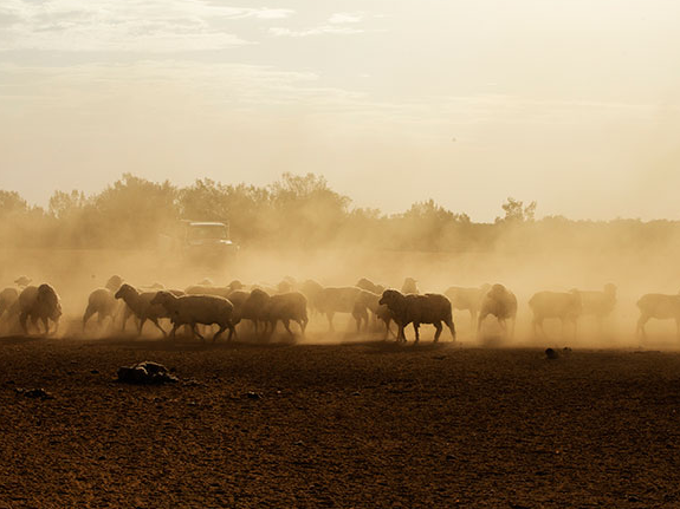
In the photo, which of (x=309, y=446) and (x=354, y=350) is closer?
(x=309, y=446)

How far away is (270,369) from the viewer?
1832cm

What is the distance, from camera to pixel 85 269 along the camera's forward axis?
5046 centimetres

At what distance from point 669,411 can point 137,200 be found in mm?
67548

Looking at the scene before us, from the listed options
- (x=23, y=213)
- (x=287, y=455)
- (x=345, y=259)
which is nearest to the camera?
(x=287, y=455)

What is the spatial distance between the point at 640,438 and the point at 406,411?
11.5ft

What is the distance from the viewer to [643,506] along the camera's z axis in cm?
1007

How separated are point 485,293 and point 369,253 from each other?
32.1 metres

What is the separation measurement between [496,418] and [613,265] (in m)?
44.2

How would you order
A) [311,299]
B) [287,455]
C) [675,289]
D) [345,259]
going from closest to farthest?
[287,455] → [311,299] → [675,289] → [345,259]

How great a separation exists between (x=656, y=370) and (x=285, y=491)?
10.2m

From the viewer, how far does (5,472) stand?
435 inches

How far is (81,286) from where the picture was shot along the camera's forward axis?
44357mm

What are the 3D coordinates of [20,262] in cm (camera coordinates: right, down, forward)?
(-1777, 46, 5234)

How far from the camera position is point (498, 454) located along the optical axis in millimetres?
12166

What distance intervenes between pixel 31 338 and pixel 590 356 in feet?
44.7

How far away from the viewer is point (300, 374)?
1766 cm

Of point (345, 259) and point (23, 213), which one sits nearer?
point (345, 259)

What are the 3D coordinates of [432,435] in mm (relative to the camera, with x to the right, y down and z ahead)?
(1283, 2517, 13164)

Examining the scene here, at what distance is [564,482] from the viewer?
35.9 ft

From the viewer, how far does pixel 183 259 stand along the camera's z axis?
45.4 m

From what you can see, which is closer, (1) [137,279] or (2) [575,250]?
(1) [137,279]

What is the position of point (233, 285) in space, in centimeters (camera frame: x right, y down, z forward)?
(-307, 89, 2722)
